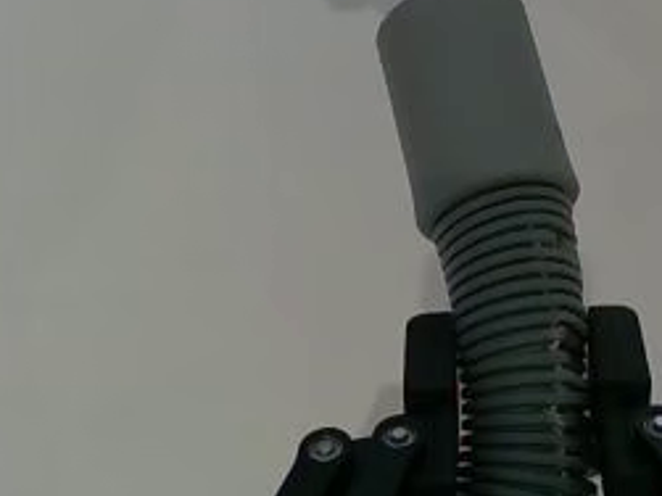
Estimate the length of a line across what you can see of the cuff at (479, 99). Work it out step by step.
True size ~ 2.5 cm
Edge pixels: (397, 123), (544, 81)
Size in the image = sqrt((544 - 397)**2 + (123 - 81)**2) = 153 px
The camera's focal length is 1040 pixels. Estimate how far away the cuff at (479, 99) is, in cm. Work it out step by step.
Distance from the camera = focal length * true size / size in the image = 1040 * 2.5 / 153 = 17.0 cm
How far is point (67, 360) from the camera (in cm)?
26.1
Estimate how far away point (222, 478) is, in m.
0.255
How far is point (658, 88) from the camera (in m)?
0.360
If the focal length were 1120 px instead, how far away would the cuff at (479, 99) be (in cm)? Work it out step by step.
Distance from the camera = focal length * true size / size in the image = 1120 * 2.5 / 153 = 18.3 cm
